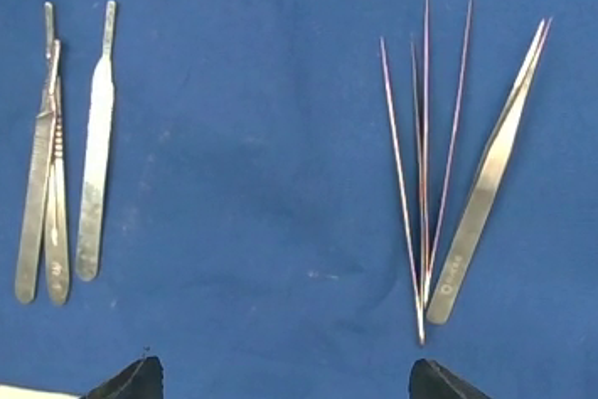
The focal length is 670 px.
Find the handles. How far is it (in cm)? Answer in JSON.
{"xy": [95, 152], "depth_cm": 29.8}
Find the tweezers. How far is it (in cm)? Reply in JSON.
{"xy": [484, 175], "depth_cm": 27.8}
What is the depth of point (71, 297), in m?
0.322
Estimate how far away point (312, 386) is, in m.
0.317
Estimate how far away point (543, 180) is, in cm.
27.8
